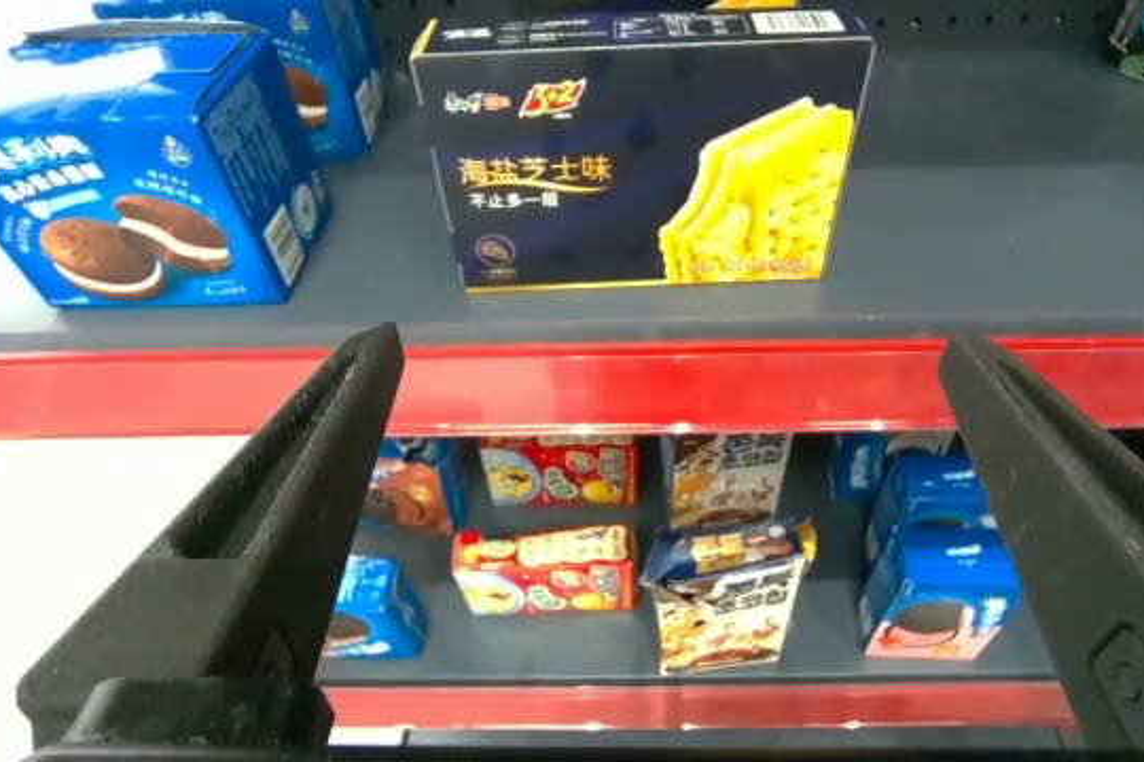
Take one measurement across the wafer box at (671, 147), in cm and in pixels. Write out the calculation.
Real size ~ 15.6 cm
Opposite edges: (433, 154), (852, 142)
Size in pixels = sqrt((852 - 433)**2 + (154 - 142)**2) = 419 px
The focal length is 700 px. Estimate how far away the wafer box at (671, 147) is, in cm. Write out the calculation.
Distance = focal length * real size / size in pixels = 700 * 15.6 / 419 = 26.1 cm
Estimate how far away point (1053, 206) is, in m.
0.34
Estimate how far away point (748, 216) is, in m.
0.28
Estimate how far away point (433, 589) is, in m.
0.63
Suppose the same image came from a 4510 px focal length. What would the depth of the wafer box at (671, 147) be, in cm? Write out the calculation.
Distance = focal length * real size / size in pixels = 4510 * 15.6 / 419 = 167.9 cm
